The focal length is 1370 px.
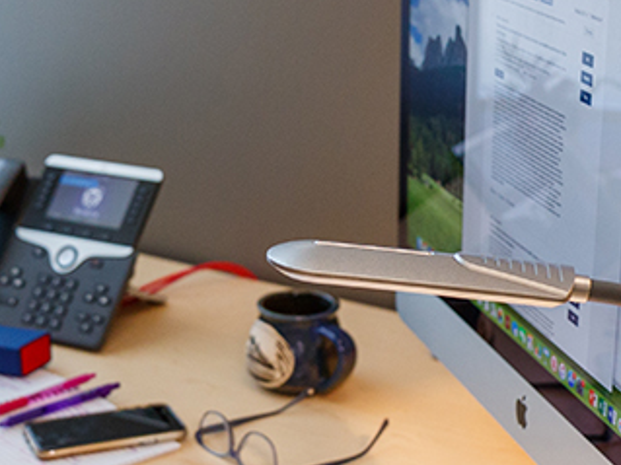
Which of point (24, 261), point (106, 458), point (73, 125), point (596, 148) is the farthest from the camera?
point (73, 125)

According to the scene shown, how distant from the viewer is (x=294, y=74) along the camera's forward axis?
1.65m

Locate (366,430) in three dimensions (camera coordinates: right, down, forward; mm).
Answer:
(53, 190, 1315)

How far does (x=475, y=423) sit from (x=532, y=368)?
0.21 metres

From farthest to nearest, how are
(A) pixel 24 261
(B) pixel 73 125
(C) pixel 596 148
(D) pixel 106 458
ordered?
(B) pixel 73 125
(A) pixel 24 261
(D) pixel 106 458
(C) pixel 596 148

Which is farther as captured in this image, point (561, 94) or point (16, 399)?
point (16, 399)

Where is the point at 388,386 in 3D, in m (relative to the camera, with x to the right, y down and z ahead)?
(0.08, 0.16, 1.41)

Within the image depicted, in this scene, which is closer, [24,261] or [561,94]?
[561,94]

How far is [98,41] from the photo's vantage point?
182 cm

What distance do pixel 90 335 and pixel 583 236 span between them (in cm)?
69

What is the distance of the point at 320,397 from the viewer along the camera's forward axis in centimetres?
139

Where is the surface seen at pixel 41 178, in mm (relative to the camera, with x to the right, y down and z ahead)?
(-331, -67, 1663)

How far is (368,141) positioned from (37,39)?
0.54 meters

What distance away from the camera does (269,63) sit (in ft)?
5.48

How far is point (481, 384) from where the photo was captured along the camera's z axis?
48.7 inches

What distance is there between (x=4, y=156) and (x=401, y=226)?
80 cm

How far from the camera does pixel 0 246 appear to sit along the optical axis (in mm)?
1636

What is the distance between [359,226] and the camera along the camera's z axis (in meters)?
1.66

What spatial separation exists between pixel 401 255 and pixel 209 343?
0.85 m

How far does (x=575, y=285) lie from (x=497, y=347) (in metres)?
0.50

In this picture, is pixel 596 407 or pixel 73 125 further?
pixel 73 125

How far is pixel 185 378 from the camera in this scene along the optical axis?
1.45 meters

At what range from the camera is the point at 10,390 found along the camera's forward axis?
1421 millimetres
